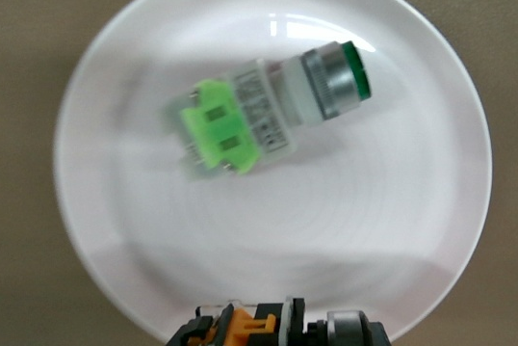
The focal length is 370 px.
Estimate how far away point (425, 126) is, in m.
0.162
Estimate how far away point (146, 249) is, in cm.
18.4
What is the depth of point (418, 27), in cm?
13.7
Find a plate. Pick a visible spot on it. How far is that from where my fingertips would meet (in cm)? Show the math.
Where the fingertips would meet: at (280, 335), depth ≈ 16.4 cm
Plate: at (364, 222), depth ≈ 18.2 cm
Forward = object depth - fingertip depth = 18.2 - 16.4 = 1.8 cm
Right of the fingertips ≈ 4.0 cm
Down from the fingertips ≈ -4.9 cm
Straight-line distance = √(forward² + right² + down²) = √(1.8² + 4.0² + (-4.9)²) = 6.6 cm
